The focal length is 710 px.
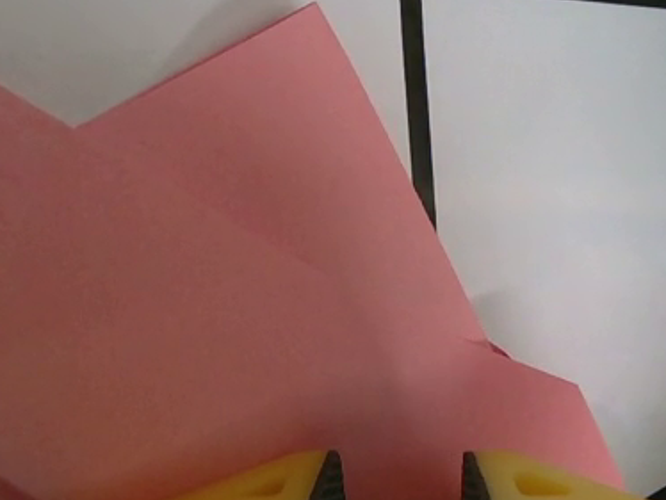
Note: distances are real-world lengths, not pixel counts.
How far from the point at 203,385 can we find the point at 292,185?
0.026m

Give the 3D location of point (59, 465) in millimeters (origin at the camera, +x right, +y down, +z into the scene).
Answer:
(-29, 23, 78)

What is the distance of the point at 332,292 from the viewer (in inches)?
3.66

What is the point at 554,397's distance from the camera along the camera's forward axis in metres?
0.119

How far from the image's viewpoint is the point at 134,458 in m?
0.081

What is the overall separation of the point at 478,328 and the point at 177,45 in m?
0.060

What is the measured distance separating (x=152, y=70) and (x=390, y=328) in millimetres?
46

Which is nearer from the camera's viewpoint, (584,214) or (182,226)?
(182,226)

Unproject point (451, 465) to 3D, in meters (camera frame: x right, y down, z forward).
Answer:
(0.018, 0.032, 0.105)

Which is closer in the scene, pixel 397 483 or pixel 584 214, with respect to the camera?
pixel 397 483

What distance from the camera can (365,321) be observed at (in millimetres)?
96

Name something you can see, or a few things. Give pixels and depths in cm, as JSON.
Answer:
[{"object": "paper plane", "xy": [180, 310], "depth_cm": 8.3}]

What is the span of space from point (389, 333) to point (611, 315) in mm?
53

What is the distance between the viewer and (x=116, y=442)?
0.263 feet

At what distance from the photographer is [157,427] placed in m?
0.082

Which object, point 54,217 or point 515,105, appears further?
point 515,105

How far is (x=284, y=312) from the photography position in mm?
90

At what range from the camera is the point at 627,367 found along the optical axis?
13.1cm
